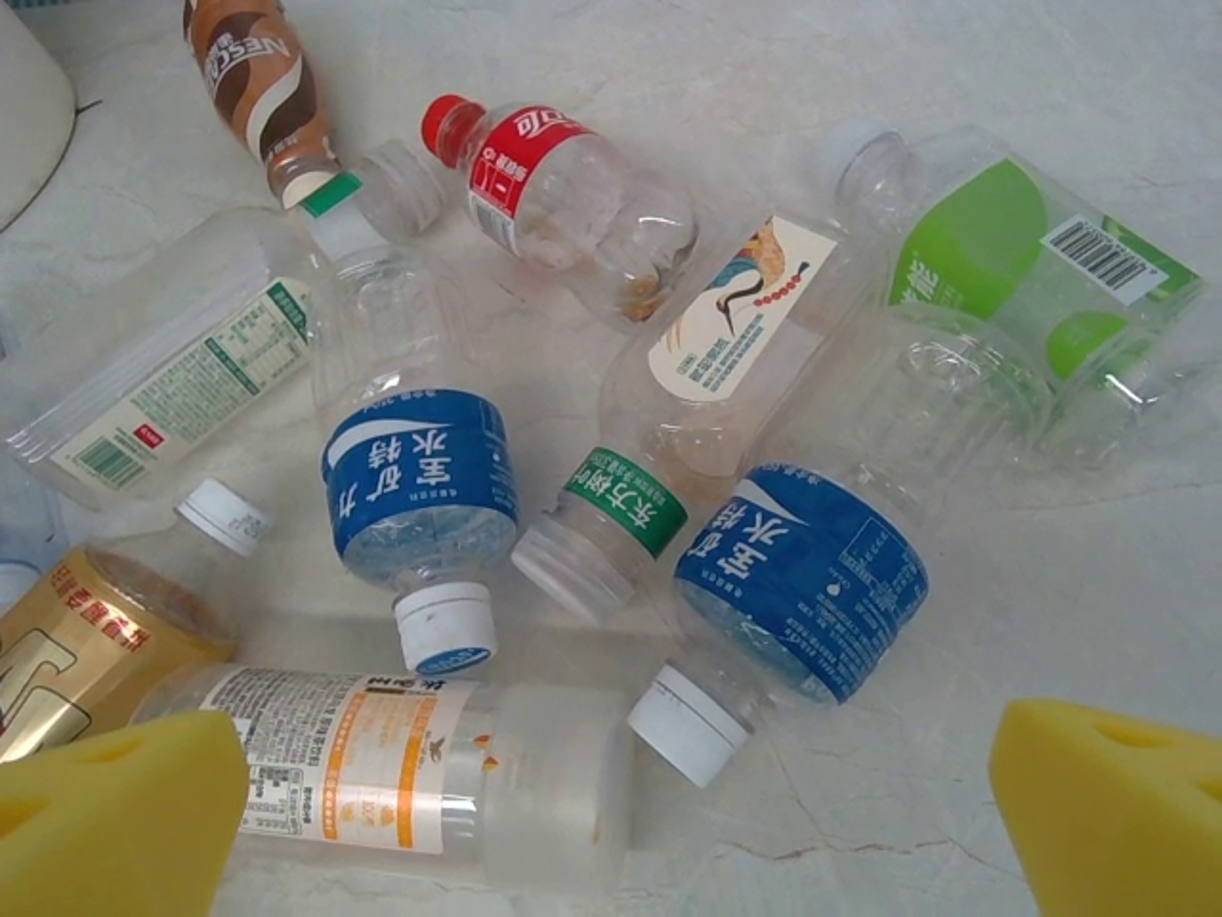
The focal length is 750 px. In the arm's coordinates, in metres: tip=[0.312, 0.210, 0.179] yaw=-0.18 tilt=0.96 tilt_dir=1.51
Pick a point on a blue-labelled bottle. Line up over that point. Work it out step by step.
Blue-labelled bottle: at (802, 574)
Going straight down, the gripper lands at: (702, 815)
Error right in the image: about 0.036 m
Error up in the image: about 0.055 m
Image right, in the arm's axes = (cos(yaw), sin(yaw)) = (cos(-0.18), sin(-0.18)) = (0.984, -0.179)
Image up, in the arm's axes = (-sin(yaw), cos(yaw)) = (0.179, 0.984)
Move = error right * image right + error up * image up = 0.036 * (0.984, -0.179) + 0.055 * (0.179, 0.984) = (0.045, 0.048) m
New position = tip + move = (0.312, 0.210) + (0.045, 0.048) = (0.357, 0.258) m
Length of the move = sqrt(0.045^2 + 0.048^2) = 0.066 m
Lined up before moving (within 0.02 m)? 0.066 >= 0.02, so no
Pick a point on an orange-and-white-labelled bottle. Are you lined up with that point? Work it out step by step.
Orange-and-white-labelled bottle: at (363, 765)
Going straight down, the gripper lands at: (702, 815)
Error right in the image: about -0.088 m
Error up in the image: about 0.011 m
Image right, in the arm's axes = (cos(yaw), sin(yaw)) = (cos(-0.18), sin(-0.18)) = (0.984, -0.179)
Image up, in the arm's axes = (-sin(yaw), cos(yaw)) = (0.179, 0.984)
Move = error right * image right + error up * image up = -0.088 * (0.984, -0.179) + 0.011 * (0.179, 0.984) = (-0.085, 0.027) m
New position = tip + move = (0.312, 0.210) + (-0.085, 0.027) = (0.227, 0.237) m
Length of the move = sqrt((-0.085)^2 + 0.027^2) = 0.089 m
Lined up (within 0.02 m)? 0.089 >= 0.02, so no
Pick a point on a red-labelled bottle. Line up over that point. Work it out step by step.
Red-labelled bottle: at (554, 182)
Going straight down, the gripper lands at: (702, 815)
Error right in the image: about -0.037 m
Error up in the image: about 0.222 m
Image right, in the arm's axes = (cos(yaw), sin(yaw)) = (cos(-0.18), sin(-0.18)) = (0.984, -0.179)
Image up, in the arm's axes = (-sin(yaw), cos(yaw)) = (0.179, 0.984)
Move = error right * image right + error up * image up = -0.037 * (0.984, -0.179) + 0.222 * (0.179, 0.984) = (0.003, 0.225) m
New position = tip + move = (0.312, 0.210) + (0.003, 0.225) = (0.315, 0.435) m
Length of the move = sqrt(0.003^2 + 0.225^2) = 0.225 m
Lined up before moving (within 0.02 m)? 0.225 >= 0.02, so no
